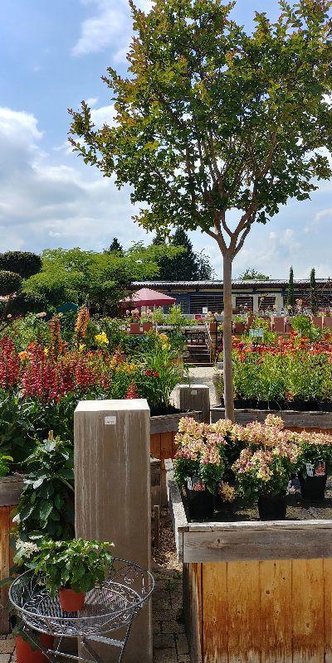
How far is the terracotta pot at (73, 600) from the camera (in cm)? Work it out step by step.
Opposite edges: (58, 600), (84, 600)
Actual size ≈ 11.0 cm
Apparent size = 84 − 58 = 26 px
Focal length ≈ 630 px
Distance = focal length × actual size ÷ apparent size = 630 × 11.0 ÷ 26 = 266.5 cm
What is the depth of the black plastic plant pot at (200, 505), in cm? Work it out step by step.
Opposite edges: (200, 490), (200, 520)
Actual size ≈ 16.0 cm
Apparent size = 520 − 490 = 30 px
Distance = focal length × actual size ÷ apparent size = 630 × 16.0 ÷ 30 = 336.0 cm
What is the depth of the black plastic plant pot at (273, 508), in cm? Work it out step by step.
Opposite edges: (257, 507), (286, 507)
Actual size ≈ 15.0 cm
Apparent size = 286 − 257 = 29 px
Distance = focal length × actual size ÷ apparent size = 630 × 15.0 ÷ 29 = 325.9 cm
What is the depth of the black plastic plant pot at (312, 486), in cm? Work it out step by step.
Opposite edges: (298, 480), (327, 480)
Actual size ≈ 16.2 cm
Apparent size = 327 − 298 = 29 px
Distance = focal length × actual size ÷ apparent size = 630 × 16.2 ÷ 29 = 351.9 cm
